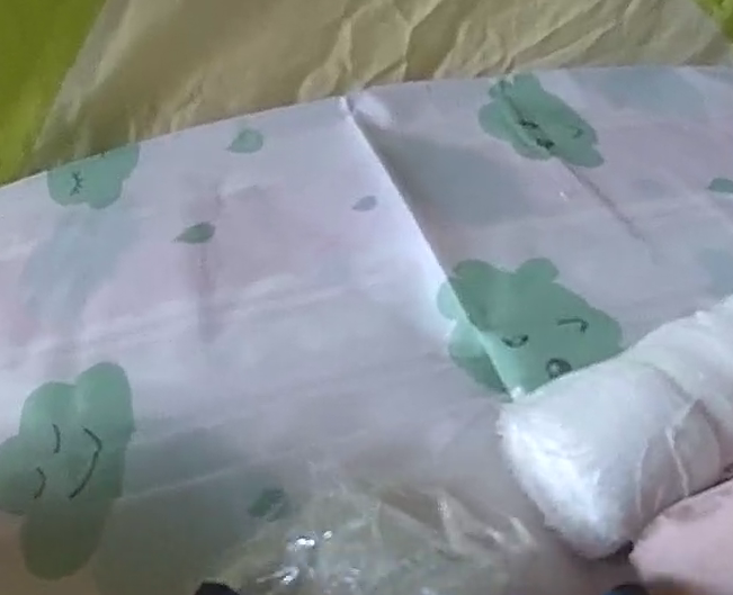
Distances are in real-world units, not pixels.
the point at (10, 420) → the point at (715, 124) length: 291 millimeters
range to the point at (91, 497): 148 millimeters
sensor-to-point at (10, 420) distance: 170 millimeters
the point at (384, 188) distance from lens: 232 millimeters
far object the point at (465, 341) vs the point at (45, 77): The point at (45, 77)
